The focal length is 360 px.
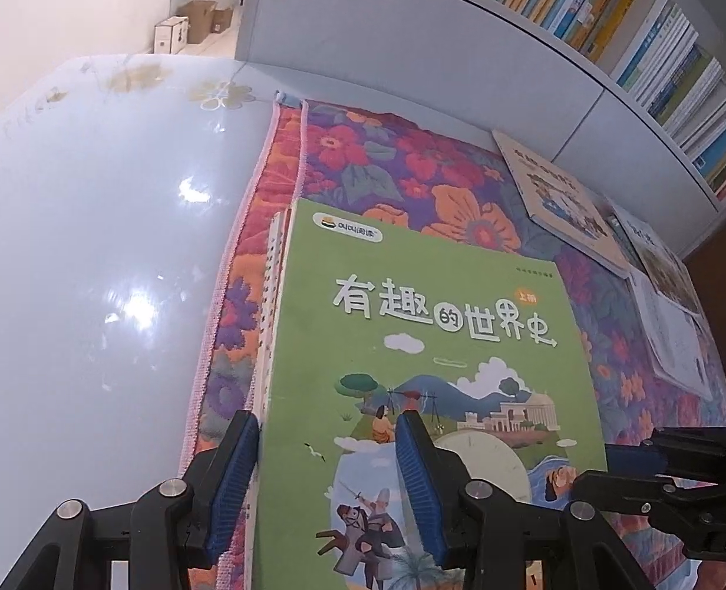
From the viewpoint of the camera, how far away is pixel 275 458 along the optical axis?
109 millimetres

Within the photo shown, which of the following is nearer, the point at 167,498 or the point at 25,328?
the point at 167,498

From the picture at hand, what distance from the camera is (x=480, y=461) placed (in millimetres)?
130

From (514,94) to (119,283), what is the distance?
1.723 feet

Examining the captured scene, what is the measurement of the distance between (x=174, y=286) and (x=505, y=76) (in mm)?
487

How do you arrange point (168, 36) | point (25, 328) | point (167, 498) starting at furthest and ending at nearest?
1. point (168, 36)
2. point (25, 328)
3. point (167, 498)

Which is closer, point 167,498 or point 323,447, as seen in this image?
point 167,498

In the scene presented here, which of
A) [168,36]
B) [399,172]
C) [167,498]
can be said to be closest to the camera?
[167,498]

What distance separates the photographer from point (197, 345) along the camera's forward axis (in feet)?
0.555

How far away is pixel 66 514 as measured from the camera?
5.0 centimetres

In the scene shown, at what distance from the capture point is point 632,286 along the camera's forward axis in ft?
1.195

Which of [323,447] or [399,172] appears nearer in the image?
[323,447]

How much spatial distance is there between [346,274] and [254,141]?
7.46 inches

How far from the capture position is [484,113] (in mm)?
464

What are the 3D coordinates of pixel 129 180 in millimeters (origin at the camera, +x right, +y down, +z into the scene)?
(-169, -89, 218)

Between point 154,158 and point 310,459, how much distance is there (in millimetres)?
255

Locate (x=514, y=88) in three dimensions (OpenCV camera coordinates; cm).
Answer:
(22.2, -29.6, 42.4)

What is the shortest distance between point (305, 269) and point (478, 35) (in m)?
0.429

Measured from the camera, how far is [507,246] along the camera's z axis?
11.71 inches

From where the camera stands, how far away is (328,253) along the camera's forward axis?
0.165 meters

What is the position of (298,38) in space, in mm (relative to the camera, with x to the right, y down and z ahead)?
(-72, -333, 375)

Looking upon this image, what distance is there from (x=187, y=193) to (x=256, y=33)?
11.85 inches

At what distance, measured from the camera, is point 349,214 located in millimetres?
186
